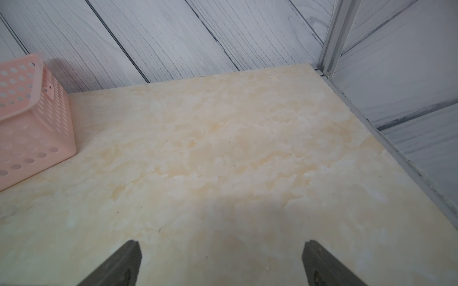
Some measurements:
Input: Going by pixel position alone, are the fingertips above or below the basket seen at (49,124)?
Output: below
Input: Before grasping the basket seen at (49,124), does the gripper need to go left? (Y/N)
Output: Y
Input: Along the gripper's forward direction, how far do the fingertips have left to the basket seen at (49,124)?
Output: 14.5 cm
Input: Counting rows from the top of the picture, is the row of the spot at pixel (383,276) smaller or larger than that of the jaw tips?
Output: larger
